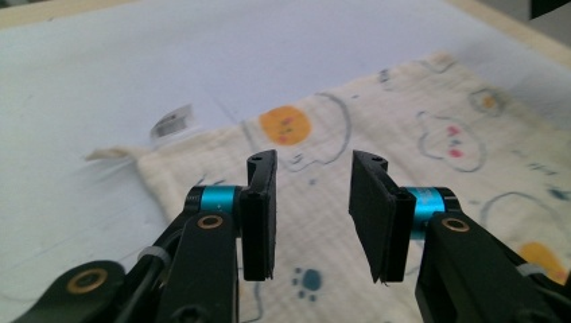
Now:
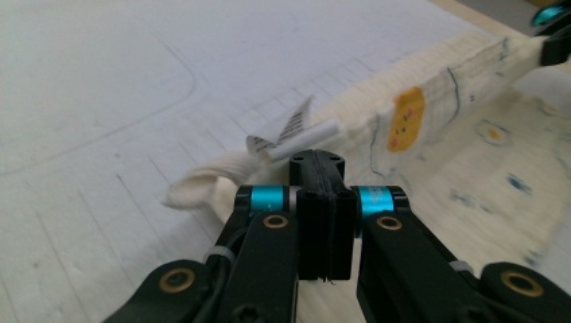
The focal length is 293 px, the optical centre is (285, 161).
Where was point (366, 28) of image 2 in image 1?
[450, 74]
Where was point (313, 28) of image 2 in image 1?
[389, 75]
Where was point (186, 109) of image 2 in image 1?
hidden
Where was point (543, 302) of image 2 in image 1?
on the gripper
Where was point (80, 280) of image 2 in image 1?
out of view
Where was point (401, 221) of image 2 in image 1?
on the gripper
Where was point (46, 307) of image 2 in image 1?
out of view
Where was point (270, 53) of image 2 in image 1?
[343, 111]
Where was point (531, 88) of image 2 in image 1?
out of view
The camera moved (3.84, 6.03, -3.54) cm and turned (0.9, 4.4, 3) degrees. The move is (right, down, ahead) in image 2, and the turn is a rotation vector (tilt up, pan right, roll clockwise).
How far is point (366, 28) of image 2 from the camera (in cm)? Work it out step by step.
In image 1: (450, 74)
Lens distortion: small
Without the rotation = (450, 74) rotated by (-0.9, -4.4, -3) degrees = (417, 75)
Shift in x = 417 - 366 = 51 px
Pixels from centre = 417 - 285 = 132 px
Depth = (focal length · move right - pixels from centre · move ahead) / shift = (293 · 3.84 - 132 · (-3.54)) / 51 = (1125.12 - (-467.28)) / 51 = 1592.4 / 51 = 31.2 cm
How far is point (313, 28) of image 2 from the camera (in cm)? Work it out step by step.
In image 1: (389, 75)
Lens distortion: small
Without the rotation = (389, 75) rotated by (-0.9, -4.4, -3) degrees = (360, 77)
Shift in y = 77 - 28 = 49 px
Pixels from centre = 77 - 161 = -84 px
Depth = (focal length · move down - pixels from centre · move ahead) / shift = (293 · 6.03 - (-84) · (-3.54)) / 49 = (1766.79 - 297.36) / 49 = 1469.43 / 49 = 30.0 cm
